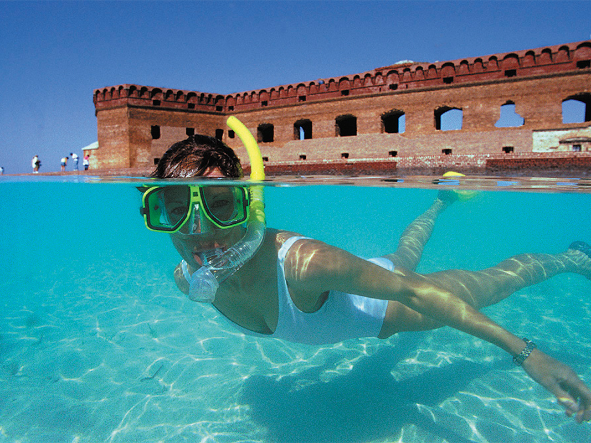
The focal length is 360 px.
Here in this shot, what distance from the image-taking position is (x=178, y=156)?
2687 millimetres

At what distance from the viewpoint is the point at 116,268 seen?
17126 millimetres

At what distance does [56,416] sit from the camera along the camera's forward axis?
4.06 meters

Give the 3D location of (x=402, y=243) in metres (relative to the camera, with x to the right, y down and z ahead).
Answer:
(1.51, 0.31, 5.07)

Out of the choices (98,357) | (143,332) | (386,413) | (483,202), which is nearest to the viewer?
(386,413)

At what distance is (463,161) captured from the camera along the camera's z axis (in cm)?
1394

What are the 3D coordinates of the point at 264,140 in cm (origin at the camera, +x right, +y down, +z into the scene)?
(-239, -620, 2764)

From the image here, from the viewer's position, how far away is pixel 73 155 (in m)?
25.9

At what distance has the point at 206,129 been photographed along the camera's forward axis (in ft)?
87.0

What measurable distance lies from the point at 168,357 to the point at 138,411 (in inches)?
57.0

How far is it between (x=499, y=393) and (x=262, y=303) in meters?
3.41

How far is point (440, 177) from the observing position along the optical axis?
734 cm

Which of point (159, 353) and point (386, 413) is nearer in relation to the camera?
point (386, 413)

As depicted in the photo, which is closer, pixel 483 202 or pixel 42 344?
pixel 42 344

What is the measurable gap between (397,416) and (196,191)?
10.3 feet

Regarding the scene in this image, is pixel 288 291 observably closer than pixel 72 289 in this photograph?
Yes

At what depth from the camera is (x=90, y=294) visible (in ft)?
34.9

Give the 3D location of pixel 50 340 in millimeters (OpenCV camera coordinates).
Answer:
(-4461, 2164, 6530)

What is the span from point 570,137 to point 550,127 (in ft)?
3.24

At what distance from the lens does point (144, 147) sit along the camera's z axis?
2455 cm

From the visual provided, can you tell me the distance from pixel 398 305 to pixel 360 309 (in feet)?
1.24

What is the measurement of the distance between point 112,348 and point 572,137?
21.2m

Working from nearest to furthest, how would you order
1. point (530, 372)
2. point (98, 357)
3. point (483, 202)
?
point (530, 372) < point (98, 357) < point (483, 202)
